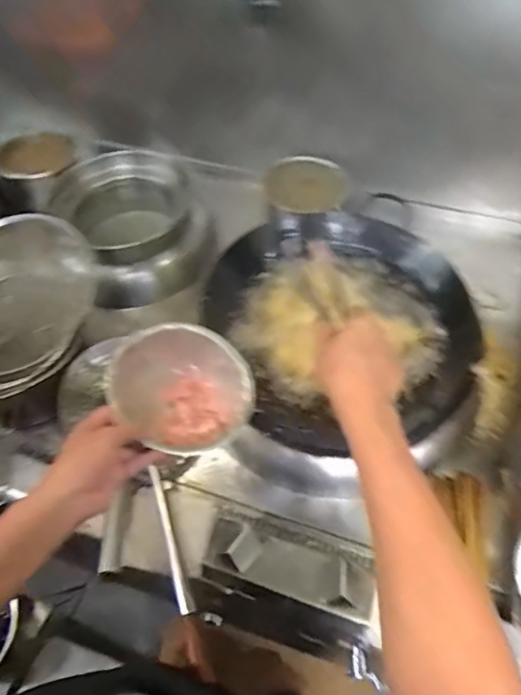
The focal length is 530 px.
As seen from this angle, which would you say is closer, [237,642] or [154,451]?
[154,451]

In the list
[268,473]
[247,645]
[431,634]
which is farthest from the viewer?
[247,645]

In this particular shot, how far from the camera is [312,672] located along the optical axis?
4.310ft

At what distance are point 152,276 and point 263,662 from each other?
0.978 m

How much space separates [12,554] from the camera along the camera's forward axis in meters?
0.463

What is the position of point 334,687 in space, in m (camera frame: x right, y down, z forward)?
(0.183, 0.835, 1.309)

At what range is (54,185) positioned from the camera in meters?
1.196

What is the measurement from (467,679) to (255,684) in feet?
3.825

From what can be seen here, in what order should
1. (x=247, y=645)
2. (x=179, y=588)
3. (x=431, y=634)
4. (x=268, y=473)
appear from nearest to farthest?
(x=431, y=634)
(x=179, y=588)
(x=268, y=473)
(x=247, y=645)

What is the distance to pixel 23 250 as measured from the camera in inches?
37.76

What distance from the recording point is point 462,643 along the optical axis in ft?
1.085

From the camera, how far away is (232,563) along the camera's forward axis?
2.479 ft

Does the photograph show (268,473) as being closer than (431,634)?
No

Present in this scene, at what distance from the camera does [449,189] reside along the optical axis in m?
1.587

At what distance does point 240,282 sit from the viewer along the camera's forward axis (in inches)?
37.56

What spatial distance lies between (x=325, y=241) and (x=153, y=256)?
0.378 metres

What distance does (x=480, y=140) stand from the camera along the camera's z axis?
5.007 ft

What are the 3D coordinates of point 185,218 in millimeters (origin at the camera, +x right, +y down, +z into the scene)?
(-150, -258, 1066)

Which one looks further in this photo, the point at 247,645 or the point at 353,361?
the point at 247,645

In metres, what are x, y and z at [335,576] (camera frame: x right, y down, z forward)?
(0.106, 0.325, 0.755)

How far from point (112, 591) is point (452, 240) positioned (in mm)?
1193

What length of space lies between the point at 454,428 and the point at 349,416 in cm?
47.7

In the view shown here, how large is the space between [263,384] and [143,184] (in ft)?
2.257
